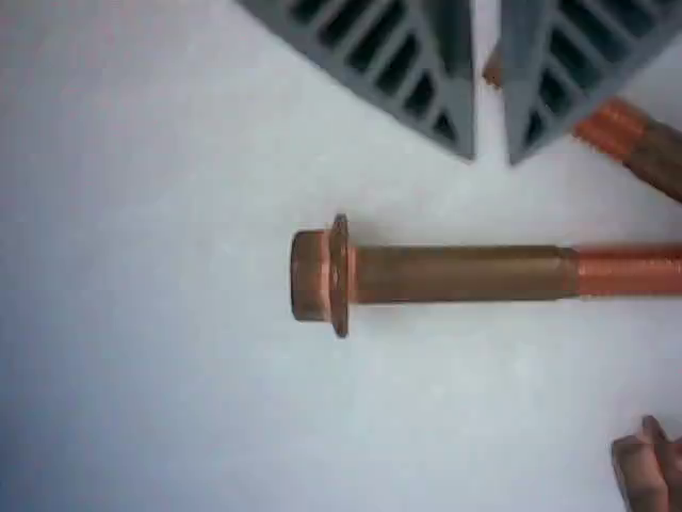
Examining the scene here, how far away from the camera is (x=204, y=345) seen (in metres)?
0.190

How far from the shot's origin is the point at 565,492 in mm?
180

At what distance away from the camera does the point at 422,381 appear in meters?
0.190

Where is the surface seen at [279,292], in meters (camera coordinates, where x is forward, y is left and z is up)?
(0.199, 0.020, -0.018)

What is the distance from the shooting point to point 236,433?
181mm

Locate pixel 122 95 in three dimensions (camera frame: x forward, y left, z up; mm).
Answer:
(222, 95, 70)

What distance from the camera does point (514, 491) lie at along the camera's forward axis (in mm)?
180

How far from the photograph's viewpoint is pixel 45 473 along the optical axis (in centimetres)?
17.3

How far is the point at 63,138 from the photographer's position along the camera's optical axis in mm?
213

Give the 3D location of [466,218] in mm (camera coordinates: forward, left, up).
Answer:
(211, -60, 14)

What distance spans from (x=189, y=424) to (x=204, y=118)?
13.1 centimetres

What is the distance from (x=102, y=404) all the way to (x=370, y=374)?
10.0 centimetres

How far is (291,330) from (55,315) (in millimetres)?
91

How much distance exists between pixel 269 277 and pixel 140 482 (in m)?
0.087

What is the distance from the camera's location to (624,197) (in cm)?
21.6

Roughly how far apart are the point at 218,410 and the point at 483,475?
0.333 feet

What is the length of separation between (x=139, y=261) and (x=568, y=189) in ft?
0.613

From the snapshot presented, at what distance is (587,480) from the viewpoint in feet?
0.596
